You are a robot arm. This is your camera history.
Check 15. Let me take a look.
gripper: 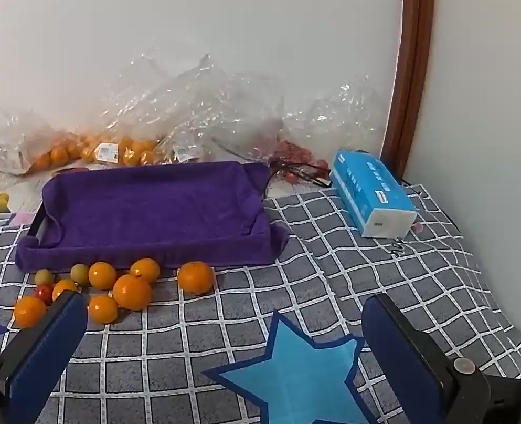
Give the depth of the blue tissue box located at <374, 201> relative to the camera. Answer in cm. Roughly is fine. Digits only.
44
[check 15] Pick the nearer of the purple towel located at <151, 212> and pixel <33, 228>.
pixel <33, 228>
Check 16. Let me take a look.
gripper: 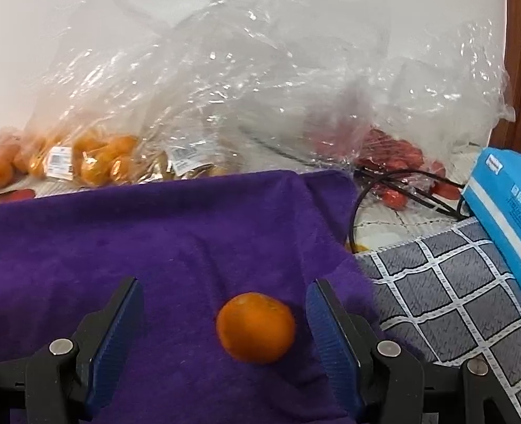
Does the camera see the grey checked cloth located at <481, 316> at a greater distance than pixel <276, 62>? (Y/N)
N
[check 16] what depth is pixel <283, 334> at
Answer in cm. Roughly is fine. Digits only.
16
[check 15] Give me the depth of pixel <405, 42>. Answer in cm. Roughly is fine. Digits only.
61
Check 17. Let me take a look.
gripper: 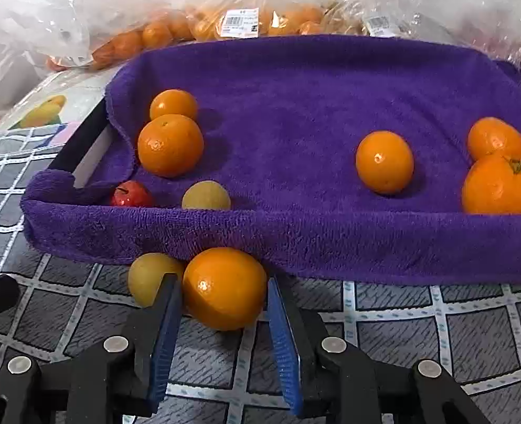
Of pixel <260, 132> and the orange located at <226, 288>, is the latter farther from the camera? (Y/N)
N
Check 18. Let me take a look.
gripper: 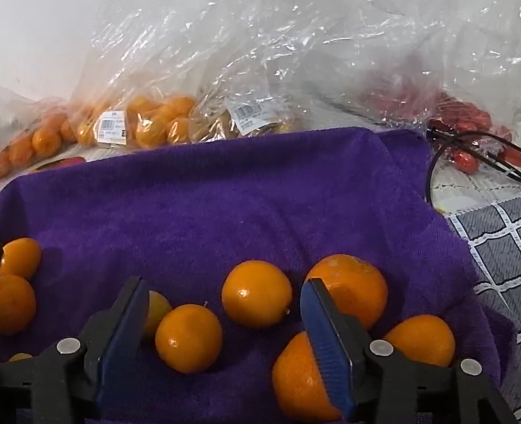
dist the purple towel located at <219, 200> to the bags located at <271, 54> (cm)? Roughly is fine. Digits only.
14
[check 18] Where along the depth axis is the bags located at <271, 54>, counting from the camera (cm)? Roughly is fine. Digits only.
26
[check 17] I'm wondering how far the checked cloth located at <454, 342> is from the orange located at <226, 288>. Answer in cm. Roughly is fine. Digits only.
10
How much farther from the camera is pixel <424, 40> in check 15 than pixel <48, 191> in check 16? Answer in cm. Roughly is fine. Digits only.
25
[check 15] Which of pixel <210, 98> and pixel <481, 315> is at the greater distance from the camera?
pixel <210, 98>
